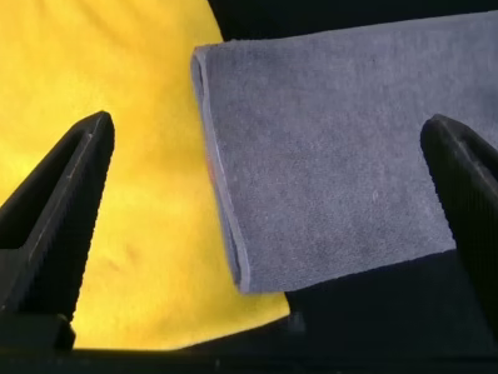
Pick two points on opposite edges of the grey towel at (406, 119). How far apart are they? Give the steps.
Real size ≈ 18.2 cm
Endpoints: (388, 23), (433, 252)
Size in the image = √((433 − 388)² + (252 − 23)²) = 233 px
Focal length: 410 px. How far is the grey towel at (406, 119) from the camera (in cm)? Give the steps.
Depth = focal length × real size / size in the image = 410 × 18.2 / 233 = 32.0 cm
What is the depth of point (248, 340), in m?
0.267
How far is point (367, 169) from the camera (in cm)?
30.0
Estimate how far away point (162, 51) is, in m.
0.282
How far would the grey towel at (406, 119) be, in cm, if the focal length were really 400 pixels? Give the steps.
Depth = focal length × real size / size in the image = 400 × 18.2 / 233 = 31.2 cm
